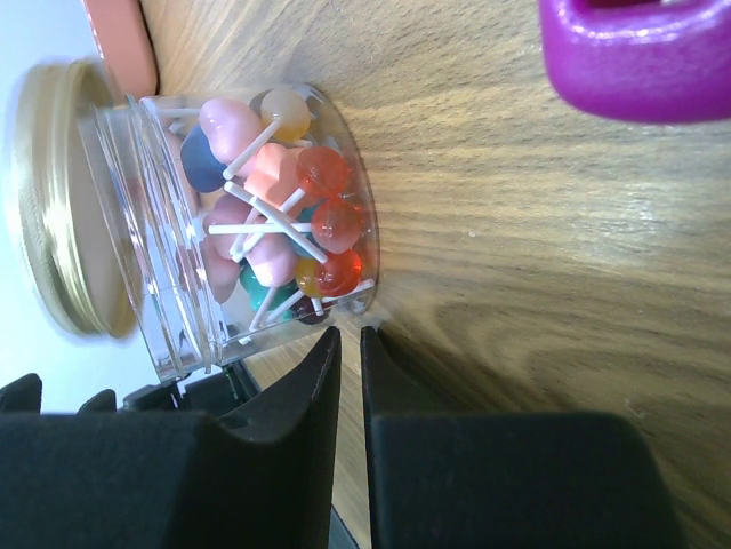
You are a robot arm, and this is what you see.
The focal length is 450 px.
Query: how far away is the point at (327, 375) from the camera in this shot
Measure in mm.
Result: 108 mm.
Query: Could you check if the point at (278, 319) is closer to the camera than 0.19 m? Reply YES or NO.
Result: YES
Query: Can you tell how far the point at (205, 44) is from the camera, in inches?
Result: Maybe 9.5 in.
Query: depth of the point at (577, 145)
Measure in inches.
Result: It's 2.5 in away.
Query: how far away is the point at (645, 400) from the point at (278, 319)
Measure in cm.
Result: About 8.6 cm, straight-line.
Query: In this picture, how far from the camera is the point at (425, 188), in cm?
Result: Estimated at 10.0 cm.
